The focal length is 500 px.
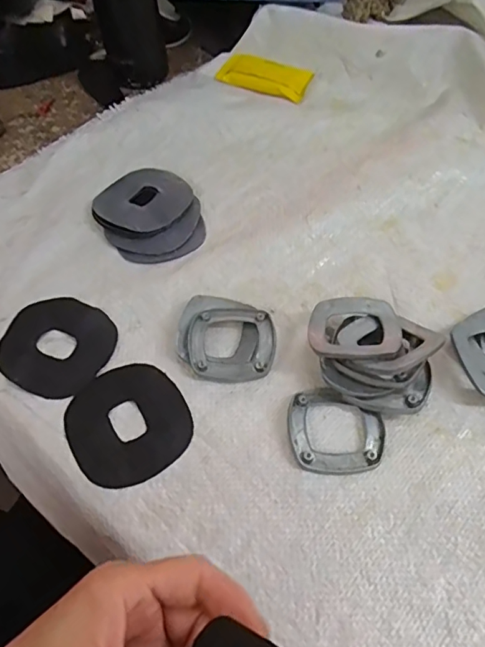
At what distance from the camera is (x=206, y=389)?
0.347 m

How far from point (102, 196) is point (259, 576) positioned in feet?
1.106

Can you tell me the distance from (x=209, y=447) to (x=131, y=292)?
14.3 cm

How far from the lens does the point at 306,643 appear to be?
26.3 centimetres

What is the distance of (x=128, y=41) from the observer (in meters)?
0.528

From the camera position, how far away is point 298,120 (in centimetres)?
52.0

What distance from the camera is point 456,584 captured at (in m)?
0.277

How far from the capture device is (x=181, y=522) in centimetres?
29.8

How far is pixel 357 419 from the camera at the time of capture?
33.2 cm

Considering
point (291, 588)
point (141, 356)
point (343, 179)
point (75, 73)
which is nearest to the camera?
point (291, 588)

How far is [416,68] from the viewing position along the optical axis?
0.527 meters

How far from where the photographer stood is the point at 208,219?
0.440m

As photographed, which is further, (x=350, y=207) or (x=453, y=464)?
(x=350, y=207)

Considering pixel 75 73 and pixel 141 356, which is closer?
pixel 141 356

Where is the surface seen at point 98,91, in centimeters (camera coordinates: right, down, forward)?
(-16.7, -26.7, 57.4)

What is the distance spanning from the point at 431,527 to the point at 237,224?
0.275 m

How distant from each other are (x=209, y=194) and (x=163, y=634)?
0.354 m

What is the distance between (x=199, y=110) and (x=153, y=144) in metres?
0.067

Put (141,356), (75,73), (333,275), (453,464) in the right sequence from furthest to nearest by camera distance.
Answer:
(75,73), (333,275), (141,356), (453,464)

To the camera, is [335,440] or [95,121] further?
[95,121]

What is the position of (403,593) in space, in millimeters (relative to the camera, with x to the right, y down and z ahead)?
(89, 149, 276)

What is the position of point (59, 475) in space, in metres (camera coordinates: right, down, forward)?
(-0.117, 0.097, 0.319)

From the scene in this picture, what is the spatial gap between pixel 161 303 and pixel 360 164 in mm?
231
